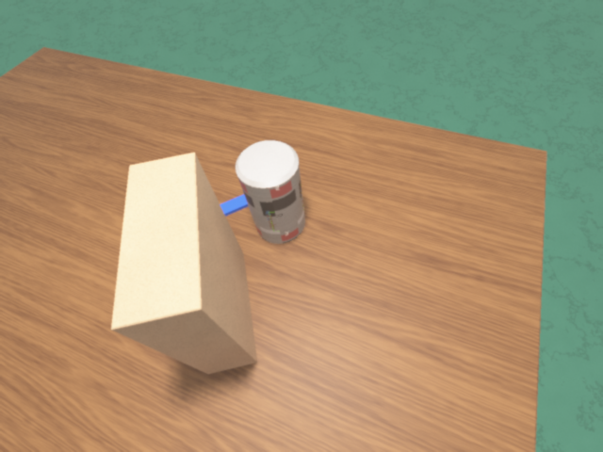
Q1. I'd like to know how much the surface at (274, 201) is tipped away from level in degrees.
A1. 90°

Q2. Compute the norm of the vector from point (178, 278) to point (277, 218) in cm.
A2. 17.5 cm

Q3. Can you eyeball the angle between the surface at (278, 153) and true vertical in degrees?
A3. 90°

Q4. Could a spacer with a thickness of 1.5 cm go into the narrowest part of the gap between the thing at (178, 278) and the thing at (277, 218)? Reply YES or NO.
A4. YES

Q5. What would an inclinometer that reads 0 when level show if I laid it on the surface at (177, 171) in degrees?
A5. 0°

